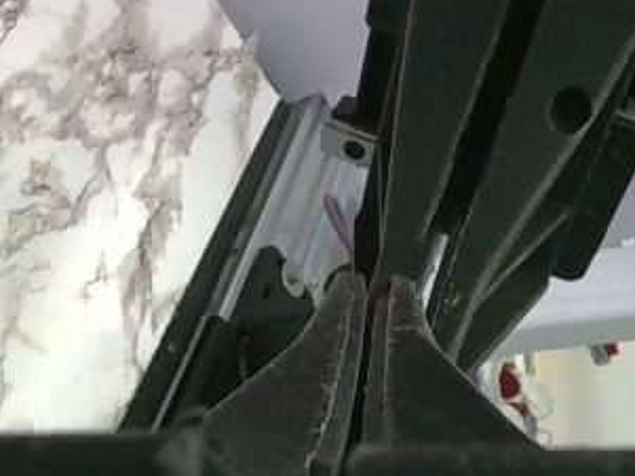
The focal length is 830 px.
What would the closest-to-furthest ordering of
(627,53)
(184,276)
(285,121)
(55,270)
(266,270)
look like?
(627,53) < (55,270) < (184,276) < (266,270) < (285,121)

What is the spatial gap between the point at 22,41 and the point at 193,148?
0.500 ft

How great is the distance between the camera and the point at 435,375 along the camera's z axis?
9.6 cm

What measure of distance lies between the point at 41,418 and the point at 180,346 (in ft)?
0.401

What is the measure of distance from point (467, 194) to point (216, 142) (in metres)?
0.492

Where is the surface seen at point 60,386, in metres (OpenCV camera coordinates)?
(-0.134, 0.078, 0.457)

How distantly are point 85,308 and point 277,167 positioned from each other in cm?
25.7

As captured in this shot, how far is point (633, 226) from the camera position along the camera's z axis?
2.679 ft

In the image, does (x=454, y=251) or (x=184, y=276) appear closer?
(x=454, y=251)

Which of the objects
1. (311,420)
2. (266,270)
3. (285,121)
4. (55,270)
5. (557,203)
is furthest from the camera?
(285,121)

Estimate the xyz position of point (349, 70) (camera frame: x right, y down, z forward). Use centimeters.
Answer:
(3.0, -15.5, 75.8)

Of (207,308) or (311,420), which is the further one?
(207,308)

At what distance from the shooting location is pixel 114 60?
0.562 metres

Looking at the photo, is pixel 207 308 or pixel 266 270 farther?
pixel 266 270

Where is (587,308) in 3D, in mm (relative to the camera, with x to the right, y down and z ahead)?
(163, 43, 487)

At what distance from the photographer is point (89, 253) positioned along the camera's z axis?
0.498m

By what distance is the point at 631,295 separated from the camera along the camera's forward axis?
18.81 inches

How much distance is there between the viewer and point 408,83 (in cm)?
16.1

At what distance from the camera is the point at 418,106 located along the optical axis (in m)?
0.160

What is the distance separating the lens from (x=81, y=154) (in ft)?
1.683

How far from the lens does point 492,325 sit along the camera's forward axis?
7.49 inches

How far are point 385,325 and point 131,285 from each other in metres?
0.425

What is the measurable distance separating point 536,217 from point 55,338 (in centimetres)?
34.0
